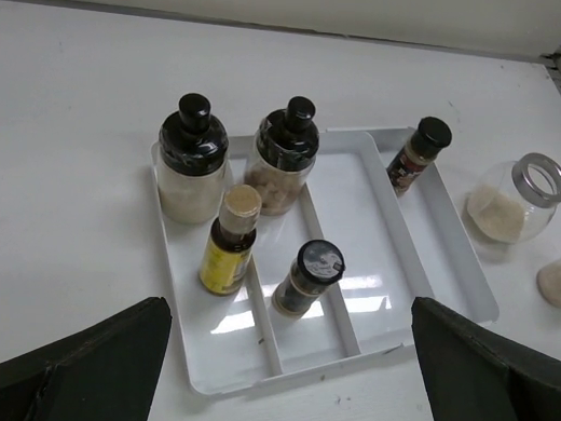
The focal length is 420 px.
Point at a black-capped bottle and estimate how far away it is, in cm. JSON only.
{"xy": [287, 137], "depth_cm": 37.9}
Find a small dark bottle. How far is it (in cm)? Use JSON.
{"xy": [430, 137], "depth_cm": 44.9}
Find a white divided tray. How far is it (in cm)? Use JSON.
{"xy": [242, 345], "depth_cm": 40.6}
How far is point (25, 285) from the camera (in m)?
0.376
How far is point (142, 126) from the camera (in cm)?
47.9
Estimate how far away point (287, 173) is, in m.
0.401
